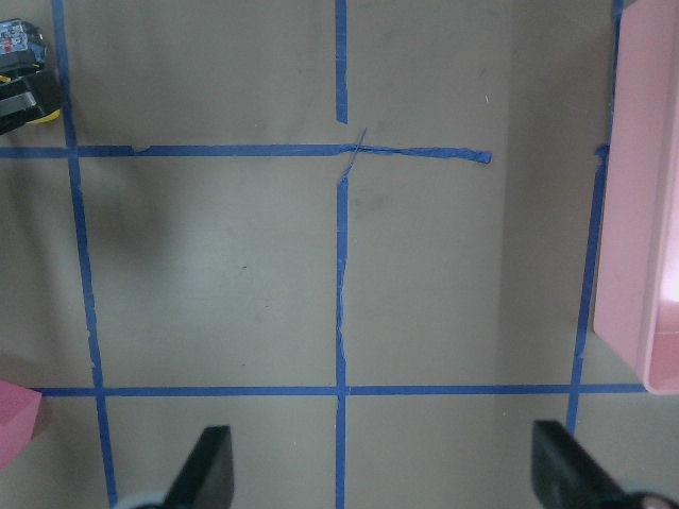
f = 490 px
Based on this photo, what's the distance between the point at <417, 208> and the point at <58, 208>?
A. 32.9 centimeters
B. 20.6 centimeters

A.

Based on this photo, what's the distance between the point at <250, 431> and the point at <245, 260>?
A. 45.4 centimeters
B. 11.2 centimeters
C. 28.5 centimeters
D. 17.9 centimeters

D.

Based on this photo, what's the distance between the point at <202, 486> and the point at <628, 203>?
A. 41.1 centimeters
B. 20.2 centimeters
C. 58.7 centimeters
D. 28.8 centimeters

A.

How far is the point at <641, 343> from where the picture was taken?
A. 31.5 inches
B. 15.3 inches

B.

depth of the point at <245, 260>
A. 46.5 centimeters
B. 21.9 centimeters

A.

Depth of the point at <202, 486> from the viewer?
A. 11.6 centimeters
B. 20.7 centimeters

A.

